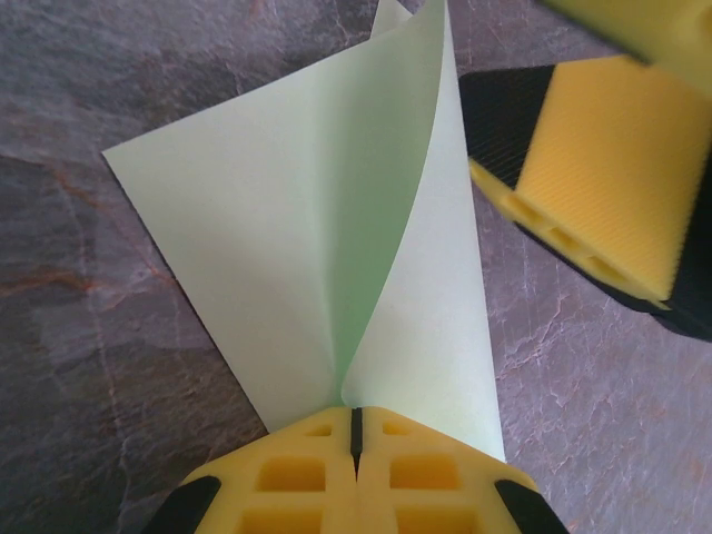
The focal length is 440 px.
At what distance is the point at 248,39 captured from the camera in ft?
0.26

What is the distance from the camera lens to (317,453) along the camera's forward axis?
7.1cm

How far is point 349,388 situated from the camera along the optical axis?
0.09m

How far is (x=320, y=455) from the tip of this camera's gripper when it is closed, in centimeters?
2.4

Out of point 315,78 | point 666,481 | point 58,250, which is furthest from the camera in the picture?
point 666,481

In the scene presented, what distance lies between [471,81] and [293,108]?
0.04 m

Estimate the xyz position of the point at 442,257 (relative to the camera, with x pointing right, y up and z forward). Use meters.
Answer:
(0.022, 0.002, 0.104)

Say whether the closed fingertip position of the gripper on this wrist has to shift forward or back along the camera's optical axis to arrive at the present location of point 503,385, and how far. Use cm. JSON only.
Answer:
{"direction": "forward", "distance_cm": 4.4}

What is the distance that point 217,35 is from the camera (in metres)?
0.07

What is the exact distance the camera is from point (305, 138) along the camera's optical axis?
83mm

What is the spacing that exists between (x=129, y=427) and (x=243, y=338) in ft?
0.07

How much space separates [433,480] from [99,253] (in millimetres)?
64

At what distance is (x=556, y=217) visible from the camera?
0.09 m

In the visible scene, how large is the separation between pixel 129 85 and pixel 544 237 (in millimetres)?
94

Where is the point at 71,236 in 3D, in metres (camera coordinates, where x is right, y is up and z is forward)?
(-0.040, 0.005, 0.063)

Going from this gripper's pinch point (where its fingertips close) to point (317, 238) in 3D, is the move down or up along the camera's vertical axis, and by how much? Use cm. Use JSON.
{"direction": "up", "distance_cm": 4.0}

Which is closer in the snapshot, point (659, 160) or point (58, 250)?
point (58, 250)

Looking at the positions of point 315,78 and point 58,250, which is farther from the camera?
point 315,78

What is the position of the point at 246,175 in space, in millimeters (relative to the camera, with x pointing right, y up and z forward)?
(-18, 16, 76)

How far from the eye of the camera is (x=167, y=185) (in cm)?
7.0

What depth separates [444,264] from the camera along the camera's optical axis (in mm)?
104

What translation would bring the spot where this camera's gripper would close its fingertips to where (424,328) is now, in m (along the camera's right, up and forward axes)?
(0.016, 0.020, 0.009)

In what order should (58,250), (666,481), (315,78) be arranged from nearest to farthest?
(58,250) < (315,78) < (666,481)

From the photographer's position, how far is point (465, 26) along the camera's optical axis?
0.376 feet

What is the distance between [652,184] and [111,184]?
0.10 metres

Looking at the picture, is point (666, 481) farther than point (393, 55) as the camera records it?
Yes
